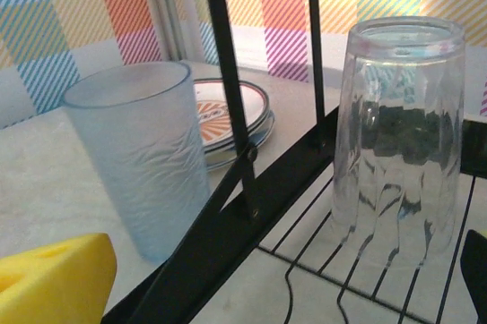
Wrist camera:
1. Camera view: the frosted tumbler at (x=132, y=114) left or right of the gripper?
To bring the tool in line with the frosted tumbler at (x=132, y=114), nudge it left.
2. Does the TCP fall short of the frosted tumbler at (x=132, y=114) after 19 cm along its heading?
No
3. Is the gripper currently to the right of the orange-patterned plate at (x=210, y=94), so that it must move left?
Yes
